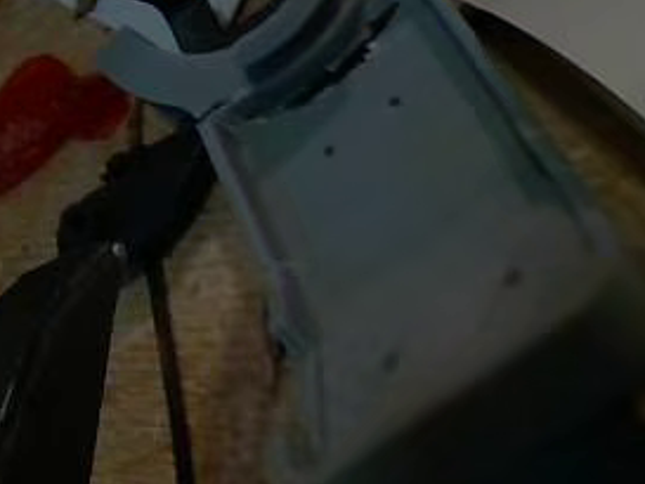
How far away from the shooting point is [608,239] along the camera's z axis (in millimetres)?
97

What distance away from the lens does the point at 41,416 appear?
3.32 inches

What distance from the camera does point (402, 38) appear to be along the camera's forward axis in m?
0.134

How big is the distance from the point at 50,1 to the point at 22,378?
0.157m

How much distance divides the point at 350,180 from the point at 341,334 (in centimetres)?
2.5

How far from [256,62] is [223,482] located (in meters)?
0.061

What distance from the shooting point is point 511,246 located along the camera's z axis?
106 mm

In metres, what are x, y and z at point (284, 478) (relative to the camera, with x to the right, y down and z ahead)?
(-0.004, 0.025, 0.106)

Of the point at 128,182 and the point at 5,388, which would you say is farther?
the point at 128,182

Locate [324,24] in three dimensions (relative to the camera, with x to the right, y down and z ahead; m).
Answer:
(0.000, -0.032, 0.139)

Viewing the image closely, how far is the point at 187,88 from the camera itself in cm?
15.3

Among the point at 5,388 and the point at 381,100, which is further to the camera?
the point at 381,100

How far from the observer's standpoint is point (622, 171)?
0.402ft

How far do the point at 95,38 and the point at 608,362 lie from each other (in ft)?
0.473

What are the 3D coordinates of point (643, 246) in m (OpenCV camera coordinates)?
(0.038, 0.000, 0.116)

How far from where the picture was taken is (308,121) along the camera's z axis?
0.140 meters

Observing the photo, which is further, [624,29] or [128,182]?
[128,182]

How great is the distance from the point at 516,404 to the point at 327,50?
0.065 m

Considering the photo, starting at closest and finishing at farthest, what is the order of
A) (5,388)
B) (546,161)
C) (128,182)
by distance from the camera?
(5,388) < (546,161) < (128,182)

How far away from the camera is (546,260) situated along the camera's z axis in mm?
101

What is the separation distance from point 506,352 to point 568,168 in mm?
24

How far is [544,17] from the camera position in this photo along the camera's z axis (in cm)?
11.7

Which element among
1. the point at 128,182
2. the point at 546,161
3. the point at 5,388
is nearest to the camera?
the point at 5,388
